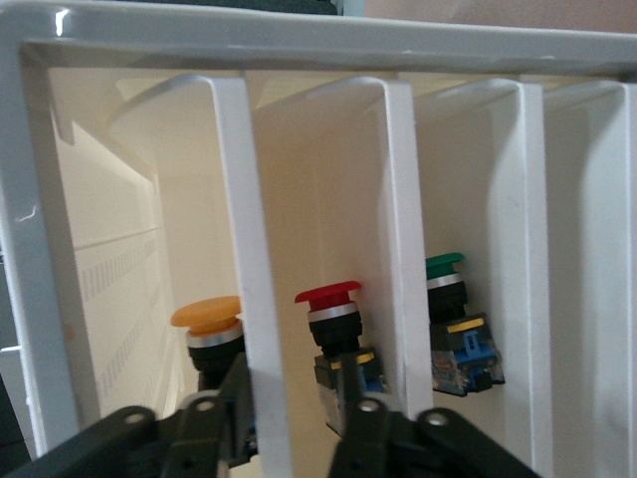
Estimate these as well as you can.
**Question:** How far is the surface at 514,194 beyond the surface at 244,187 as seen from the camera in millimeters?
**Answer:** about 51 millimeters

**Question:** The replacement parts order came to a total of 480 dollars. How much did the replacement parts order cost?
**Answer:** 480 dollars

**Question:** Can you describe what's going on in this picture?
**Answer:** A pale plastic bin with upright dividers holds three mushroom-shaped push buttons with orange, red and green caps, each near a different divider. Black gripper fingers reach in from the bottom of the view, close to the orange and red ones. The compartment at the far right looks empty.

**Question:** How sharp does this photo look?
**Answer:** Somewhat soft and a bit grainy

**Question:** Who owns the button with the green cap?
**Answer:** I can't tell who owns it from a photo.

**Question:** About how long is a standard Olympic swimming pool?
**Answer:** 50 metres

